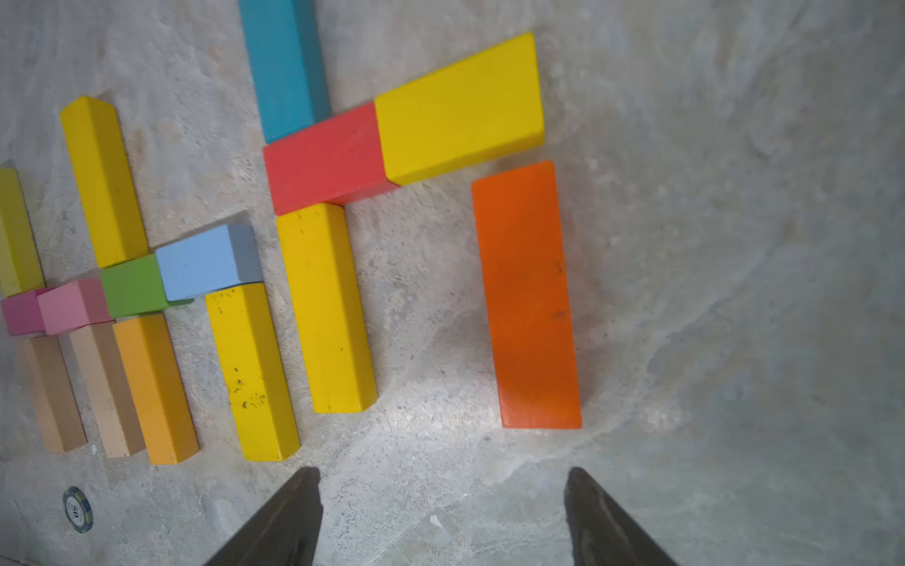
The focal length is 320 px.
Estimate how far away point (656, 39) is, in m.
0.11
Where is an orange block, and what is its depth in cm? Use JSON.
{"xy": [527, 294], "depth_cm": 11.3}
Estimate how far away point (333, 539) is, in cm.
18.6
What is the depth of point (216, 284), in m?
0.17
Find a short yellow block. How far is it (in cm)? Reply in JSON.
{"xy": [460, 108], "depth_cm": 11.6}
